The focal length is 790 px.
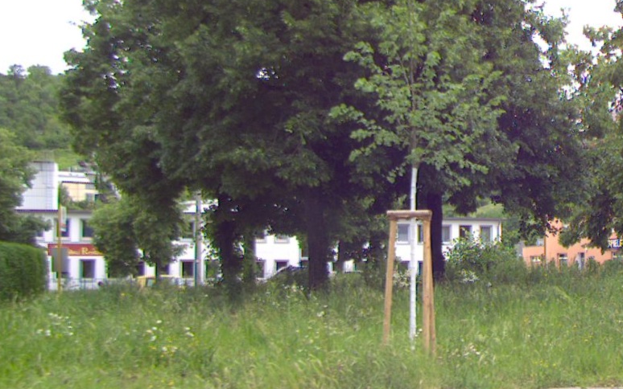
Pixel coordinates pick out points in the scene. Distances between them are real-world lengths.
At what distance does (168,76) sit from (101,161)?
1059cm

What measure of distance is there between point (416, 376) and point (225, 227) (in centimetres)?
2249

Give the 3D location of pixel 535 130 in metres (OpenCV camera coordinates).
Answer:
(5.43, -1.54, 18.88)

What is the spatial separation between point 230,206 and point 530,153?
12556 millimetres

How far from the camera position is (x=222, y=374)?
768cm

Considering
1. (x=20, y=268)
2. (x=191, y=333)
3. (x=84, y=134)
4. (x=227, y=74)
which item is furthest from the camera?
(x=84, y=134)

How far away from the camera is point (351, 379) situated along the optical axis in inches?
297

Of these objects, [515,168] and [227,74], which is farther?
[515,168]

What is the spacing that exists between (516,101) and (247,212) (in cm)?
1220

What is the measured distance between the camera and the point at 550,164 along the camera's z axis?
18.6 meters

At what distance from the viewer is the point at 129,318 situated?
10.7m

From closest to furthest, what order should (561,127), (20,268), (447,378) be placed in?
1. (447,378)
2. (561,127)
3. (20,268)

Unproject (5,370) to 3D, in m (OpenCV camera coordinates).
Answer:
(-2.90, 1.67, 8.40)

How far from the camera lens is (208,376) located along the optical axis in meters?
8.32

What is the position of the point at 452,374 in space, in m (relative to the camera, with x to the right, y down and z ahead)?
(1.46, 1.80, 8.09)

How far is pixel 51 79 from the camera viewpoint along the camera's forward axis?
27602mm

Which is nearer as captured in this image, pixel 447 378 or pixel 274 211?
pixel 447 378

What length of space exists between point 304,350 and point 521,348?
93.3 inches

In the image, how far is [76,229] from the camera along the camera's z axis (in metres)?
72.8

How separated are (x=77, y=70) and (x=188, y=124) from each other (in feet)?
33.2

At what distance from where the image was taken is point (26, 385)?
769cm

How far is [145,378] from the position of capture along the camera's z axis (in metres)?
7.68

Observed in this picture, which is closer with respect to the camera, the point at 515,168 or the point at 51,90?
the point at 515,168
